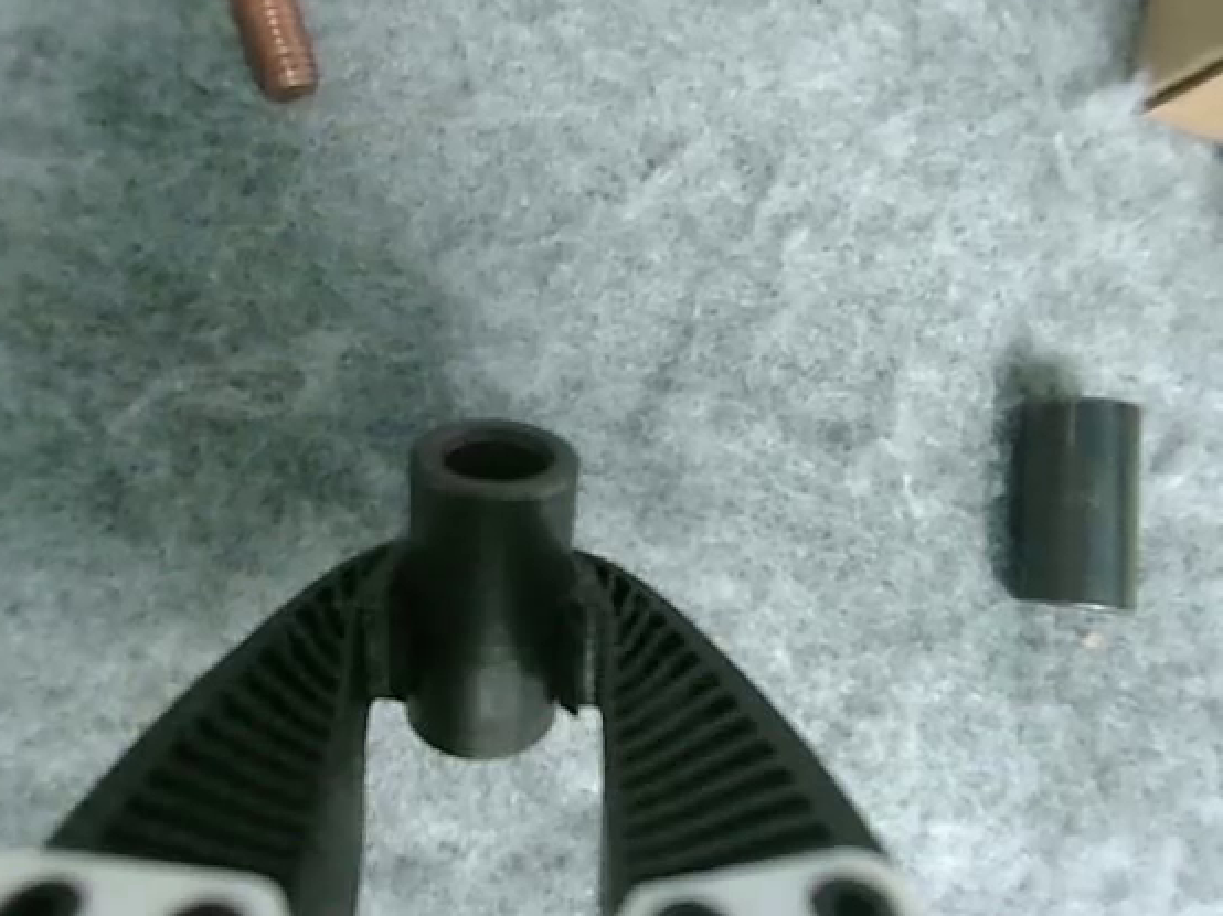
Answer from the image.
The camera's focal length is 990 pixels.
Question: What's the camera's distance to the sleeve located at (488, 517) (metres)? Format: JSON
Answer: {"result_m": 0.10}

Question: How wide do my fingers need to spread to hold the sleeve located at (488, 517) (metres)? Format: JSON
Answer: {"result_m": 0.02}

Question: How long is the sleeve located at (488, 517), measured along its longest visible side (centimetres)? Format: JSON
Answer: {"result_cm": 4}

